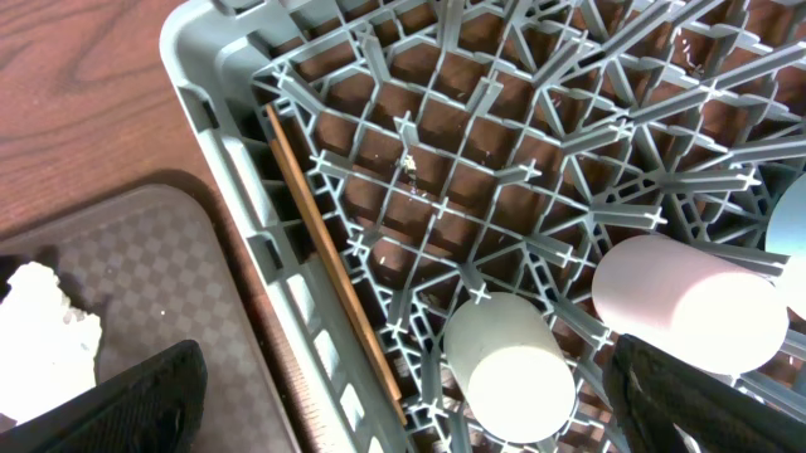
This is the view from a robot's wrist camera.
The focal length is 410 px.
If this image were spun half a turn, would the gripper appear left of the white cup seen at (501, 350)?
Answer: no
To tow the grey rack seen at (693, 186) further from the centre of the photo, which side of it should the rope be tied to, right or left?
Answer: right
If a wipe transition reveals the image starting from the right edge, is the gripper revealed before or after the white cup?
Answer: after
